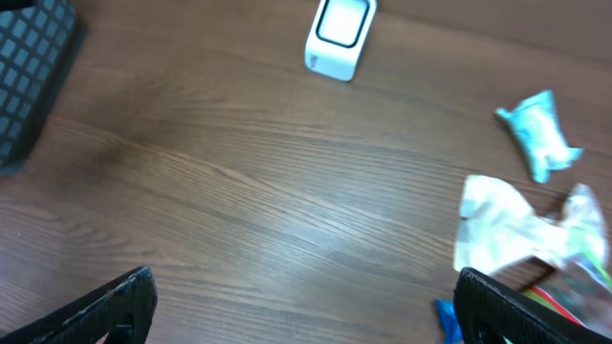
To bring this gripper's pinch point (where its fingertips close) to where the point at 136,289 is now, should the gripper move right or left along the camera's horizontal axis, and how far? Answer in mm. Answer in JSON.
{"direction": "left", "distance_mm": 46}

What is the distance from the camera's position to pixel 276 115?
544mm

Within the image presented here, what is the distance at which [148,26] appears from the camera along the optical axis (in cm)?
61.1

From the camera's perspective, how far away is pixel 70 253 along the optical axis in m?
0.509

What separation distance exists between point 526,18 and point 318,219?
1.707 ft

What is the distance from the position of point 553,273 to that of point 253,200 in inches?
17.45

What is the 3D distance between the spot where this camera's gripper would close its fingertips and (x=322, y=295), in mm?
403

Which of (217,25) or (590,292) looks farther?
(217,25)

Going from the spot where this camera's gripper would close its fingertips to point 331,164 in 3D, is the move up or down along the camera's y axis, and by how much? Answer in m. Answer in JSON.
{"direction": "up", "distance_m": 0.045}

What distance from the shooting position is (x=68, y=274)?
0.501m

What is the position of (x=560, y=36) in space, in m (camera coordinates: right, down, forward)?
(0.454, -0.236, 0.541)

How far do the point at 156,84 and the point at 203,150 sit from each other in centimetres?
16.6

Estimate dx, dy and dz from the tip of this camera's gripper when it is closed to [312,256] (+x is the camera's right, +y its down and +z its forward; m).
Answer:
(0.014, 0.098, 0.387)

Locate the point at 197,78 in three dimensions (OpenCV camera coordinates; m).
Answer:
(-0.197, -0.171, 0.574)

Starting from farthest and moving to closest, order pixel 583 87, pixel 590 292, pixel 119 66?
1. pixel 119 66
2. pixel 583 87
3. pixel 590 292

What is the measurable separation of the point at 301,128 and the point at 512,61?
1.273ft

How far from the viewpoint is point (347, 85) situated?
54.9cm

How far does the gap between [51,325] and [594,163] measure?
666 millimetres

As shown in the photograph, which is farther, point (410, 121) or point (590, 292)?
point (410, 121)

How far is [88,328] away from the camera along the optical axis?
67 millimetres

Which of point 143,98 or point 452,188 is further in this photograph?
point 143,98

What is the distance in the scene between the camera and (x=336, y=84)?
551mm

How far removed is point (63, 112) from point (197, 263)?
390 mm

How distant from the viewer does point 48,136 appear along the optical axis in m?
0.565

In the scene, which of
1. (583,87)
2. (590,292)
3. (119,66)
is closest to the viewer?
(590,292)

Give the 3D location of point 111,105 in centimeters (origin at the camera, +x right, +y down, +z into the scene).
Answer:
(-35.7, -12.1, 57.2)

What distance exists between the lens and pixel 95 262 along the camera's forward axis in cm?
50.2
